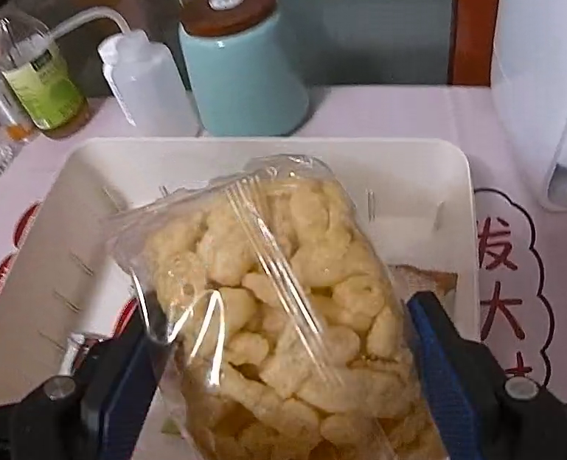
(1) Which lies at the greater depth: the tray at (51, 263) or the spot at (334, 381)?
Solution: The tray at (51, 263)
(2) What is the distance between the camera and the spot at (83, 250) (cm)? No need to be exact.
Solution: 36 cm
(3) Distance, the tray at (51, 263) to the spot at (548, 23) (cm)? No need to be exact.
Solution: 40 cm
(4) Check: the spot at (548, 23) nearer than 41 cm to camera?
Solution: Yep
